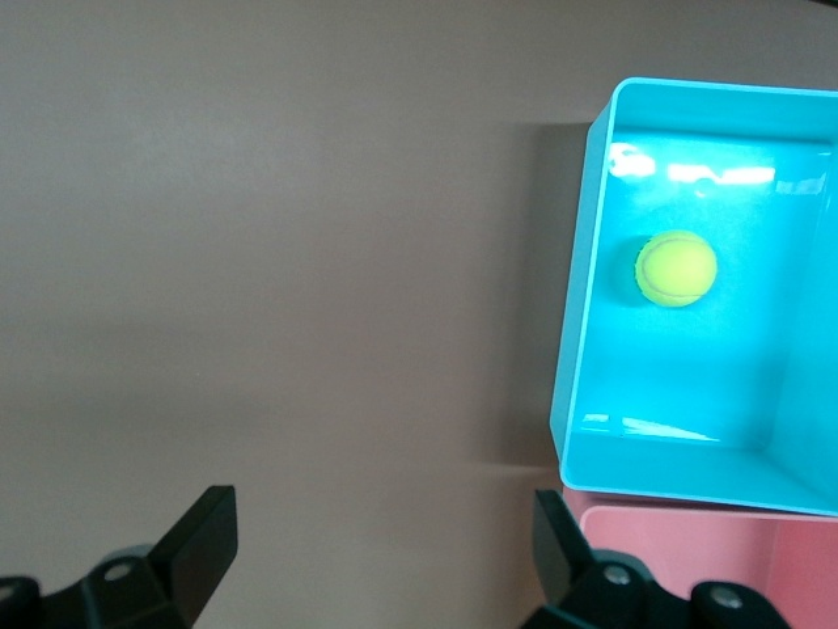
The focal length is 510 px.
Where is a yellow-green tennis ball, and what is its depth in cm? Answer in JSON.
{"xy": [677, 269], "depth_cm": 41.5}
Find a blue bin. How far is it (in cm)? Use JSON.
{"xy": [576, 355], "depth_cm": 39.5}
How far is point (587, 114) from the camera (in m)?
0.454
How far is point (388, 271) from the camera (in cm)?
48.4
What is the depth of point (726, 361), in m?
0.483
